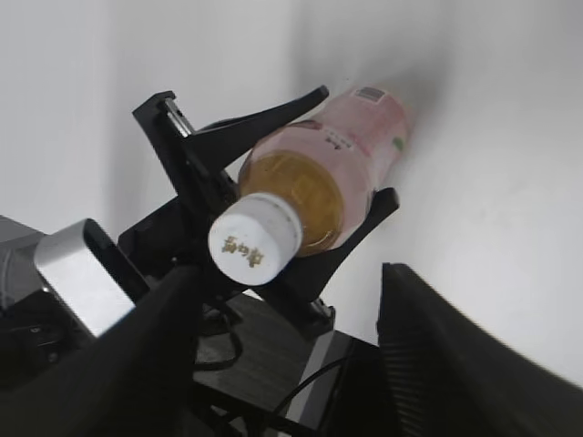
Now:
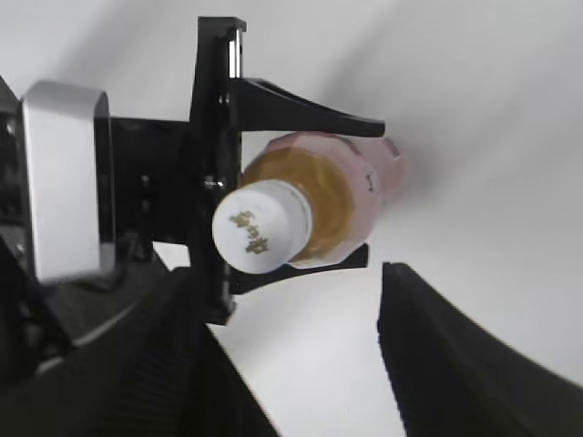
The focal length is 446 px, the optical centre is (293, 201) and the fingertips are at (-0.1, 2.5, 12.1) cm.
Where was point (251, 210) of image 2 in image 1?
[230, 234]
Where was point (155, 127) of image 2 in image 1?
[159, 216]
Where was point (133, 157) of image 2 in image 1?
[157, 249]
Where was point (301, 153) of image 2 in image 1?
[258, 160]
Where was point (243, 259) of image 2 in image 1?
[252, 275]
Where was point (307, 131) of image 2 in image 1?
[260, 140]
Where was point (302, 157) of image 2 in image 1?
[262, 163]
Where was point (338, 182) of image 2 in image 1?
[300, 164]
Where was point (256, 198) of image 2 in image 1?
[226, 222]
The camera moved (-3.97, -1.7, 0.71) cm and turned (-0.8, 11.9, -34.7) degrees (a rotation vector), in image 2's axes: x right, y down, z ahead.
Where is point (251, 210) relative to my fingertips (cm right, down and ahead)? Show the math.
In image 1: (230, 234)
Lens distortion: small
Without the rotation = (230, 234) rotated by (0.8, -11.9, 34.7) degrees = (131, 157)
Shift in x = 131 - 251 = -120 px
Pixels from centre = 131 - 293 = -162 px
Depth = (focal length · move right - pixels from centre · move ahead) / shift = (446 · (-3.97) - (-162) · 0.71) / (-120) = (-1770.62 - (-115.02)) / (-120) = -1655.6 / (-120) = 13.8 cm
Right of the camera = (x - centre x) · depth / focal length = (251 - 293) · 13.8 / 446 = -1.3 cm
Down from the camera = (y - centre y) · depth / focal length = (210 - 201) · 13.8 / 446 = 0.3 cm
Offset = (right, down, depth) - fingertips = (-1.3, 0.3, 13.8) - (-0.1, 2.5, 12.1) = (-1.2, -2.2, 1.7) cm
Between the fingers? no
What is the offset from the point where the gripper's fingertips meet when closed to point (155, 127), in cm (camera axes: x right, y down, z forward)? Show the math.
In image 1: (159, 216)
Lens distortion: small
Without the rotation = (159, 216) rotated by (0.8, -11.9, 34.7) degrees = (75, 96)
Shift in x = 75 - 155 = -80 px
Pixels from centre = 75 - 293 = -218 px
Depth = (focal length · move right - pixels from centre · move ahead) / shift = (446 · (-3.97) - (-218) · 0.71) / (-80) = (-1770.62 - (-154.78)) / (-80) = -1615.84 / (-80) = 20.2 cm
Right of the camera = (x - centre x) · depth / focal length = (155 - 293) · 20.2 / 446 = -6.3 cm
Down from the camera = (y - centre y) · depth / focal length = (127 - 201) · 20.2 / 446 = -3.4 cm
Offset = (right, down, depth) - fingertips = (-6.3, -3.4, 20.2) - (-0.1, 2.5, 12.1) = (-6.2, -5.9, 8.1) cm
Between the fingers? no
